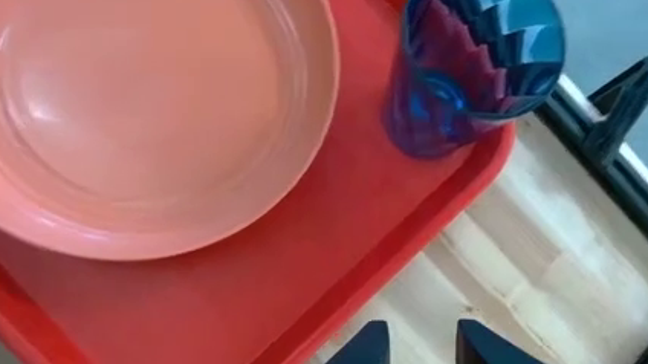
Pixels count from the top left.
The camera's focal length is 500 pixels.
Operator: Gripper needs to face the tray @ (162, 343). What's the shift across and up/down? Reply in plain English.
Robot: 15.0 cm to the left and 10.8 cm down in the gripper frame.
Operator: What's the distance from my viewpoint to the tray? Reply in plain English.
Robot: Maybe 31.5 cm.
